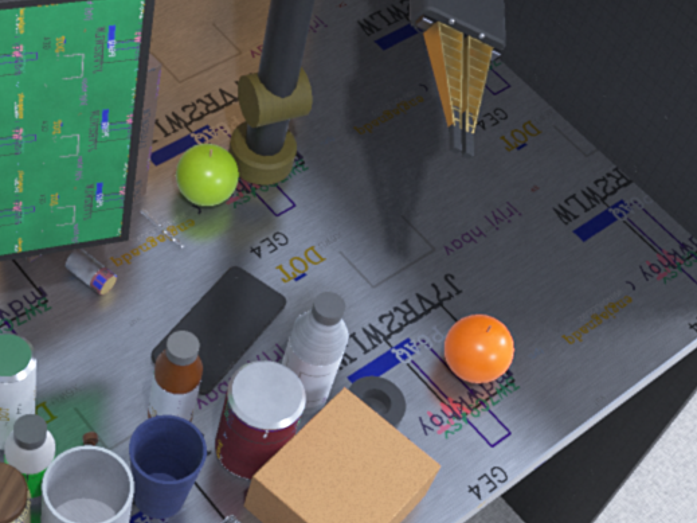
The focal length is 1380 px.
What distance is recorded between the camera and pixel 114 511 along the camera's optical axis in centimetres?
129.2

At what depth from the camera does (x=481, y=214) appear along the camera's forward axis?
1.607 metres

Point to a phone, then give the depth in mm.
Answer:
[227, 323], 1439 mm

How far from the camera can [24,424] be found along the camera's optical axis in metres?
1.212

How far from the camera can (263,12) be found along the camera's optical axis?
173.4 centimetres

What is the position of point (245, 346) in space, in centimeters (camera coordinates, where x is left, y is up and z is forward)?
(10.7, -8.8, 142.6)

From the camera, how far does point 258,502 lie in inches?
51.21

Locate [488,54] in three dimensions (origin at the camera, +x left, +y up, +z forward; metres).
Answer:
(-0.124, 0.184, 1.237)

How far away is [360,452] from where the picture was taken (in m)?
1.314

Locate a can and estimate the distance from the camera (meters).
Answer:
(258, 416), 1.263 meters

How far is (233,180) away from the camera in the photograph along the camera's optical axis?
150.6 centimetres

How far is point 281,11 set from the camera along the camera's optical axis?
1384 mm
